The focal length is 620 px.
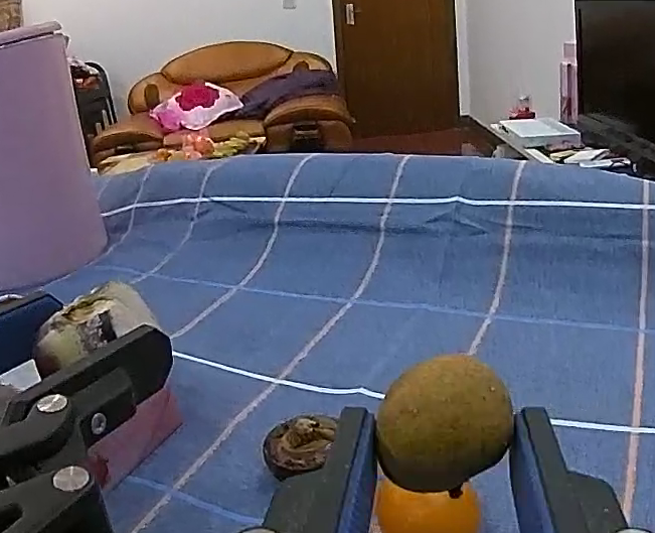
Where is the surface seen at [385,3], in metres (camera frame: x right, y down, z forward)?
(0.363, -1.856, 4.092)

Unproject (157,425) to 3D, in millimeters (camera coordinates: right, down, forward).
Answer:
(-82, 74, 280)

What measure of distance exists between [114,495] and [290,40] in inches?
167.33

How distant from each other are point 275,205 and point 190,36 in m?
4.07

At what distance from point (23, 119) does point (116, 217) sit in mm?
146

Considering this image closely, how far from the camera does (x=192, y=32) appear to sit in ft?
13.45

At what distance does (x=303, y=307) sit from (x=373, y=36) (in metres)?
4.14

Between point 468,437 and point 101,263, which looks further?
point 101,263

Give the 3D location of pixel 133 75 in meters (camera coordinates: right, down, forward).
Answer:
(-1.443, -1.356, 4.186)

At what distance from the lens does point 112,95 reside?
4.23 m

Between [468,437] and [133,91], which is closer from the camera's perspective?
[468,437]

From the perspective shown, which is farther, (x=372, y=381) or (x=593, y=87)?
(x=593, y=87)

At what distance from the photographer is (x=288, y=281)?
0.43m

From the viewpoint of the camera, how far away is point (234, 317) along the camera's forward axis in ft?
1.29

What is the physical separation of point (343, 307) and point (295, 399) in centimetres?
9.6

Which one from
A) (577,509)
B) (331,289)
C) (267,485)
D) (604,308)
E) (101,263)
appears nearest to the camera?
(577,509)

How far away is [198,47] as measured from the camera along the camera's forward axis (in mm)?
4128

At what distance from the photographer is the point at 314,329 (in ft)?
1.20

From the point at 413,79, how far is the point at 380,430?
175.27 inches

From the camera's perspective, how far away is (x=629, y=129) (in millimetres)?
1691

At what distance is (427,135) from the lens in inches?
170.63

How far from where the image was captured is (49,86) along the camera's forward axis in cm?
47.8

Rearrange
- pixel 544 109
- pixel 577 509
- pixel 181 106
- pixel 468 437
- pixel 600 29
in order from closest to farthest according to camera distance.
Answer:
pixel 577 509
pixel 468 437
pixel 600 29
pixel 544 109
pixel 181 106
